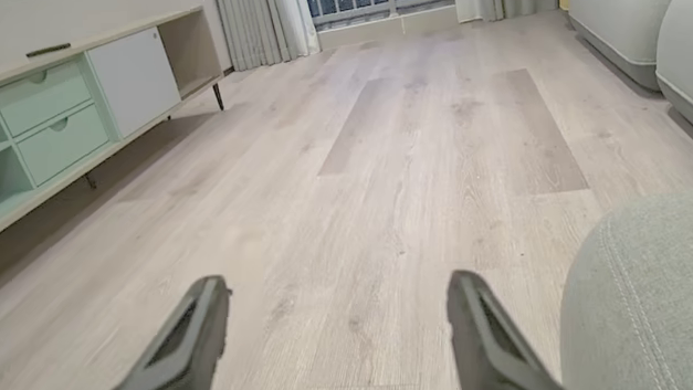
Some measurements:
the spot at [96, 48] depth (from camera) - 179 cm
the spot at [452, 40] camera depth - 310 cm
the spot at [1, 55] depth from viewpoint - 185 cm
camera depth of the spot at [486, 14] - 351 cm
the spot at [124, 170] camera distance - 218 cm
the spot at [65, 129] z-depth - 164 cm
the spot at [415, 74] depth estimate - 260 cm
